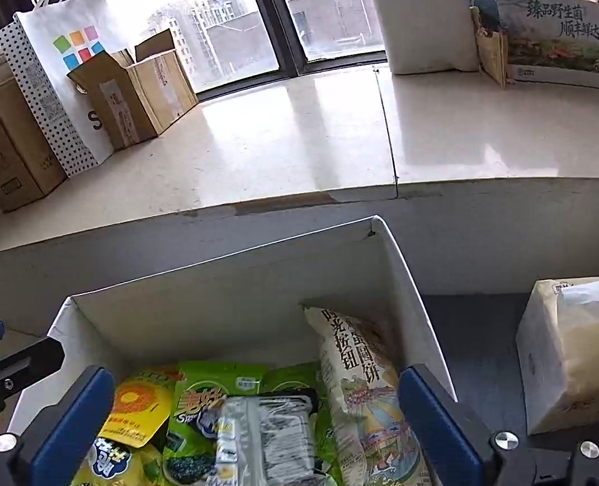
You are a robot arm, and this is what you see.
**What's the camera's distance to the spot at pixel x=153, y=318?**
The spot at pixel x=153, y=318 sits about 28.7 cm away.

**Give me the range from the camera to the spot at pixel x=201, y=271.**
Its depth is about 26.3 cm.

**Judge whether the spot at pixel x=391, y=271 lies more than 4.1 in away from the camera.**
Yes.

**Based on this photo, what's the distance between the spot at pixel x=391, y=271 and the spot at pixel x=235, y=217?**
~14.9 cm

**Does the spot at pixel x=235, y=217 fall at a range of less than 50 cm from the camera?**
Yes.

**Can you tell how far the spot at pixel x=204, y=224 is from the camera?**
Around 32.2 cm.

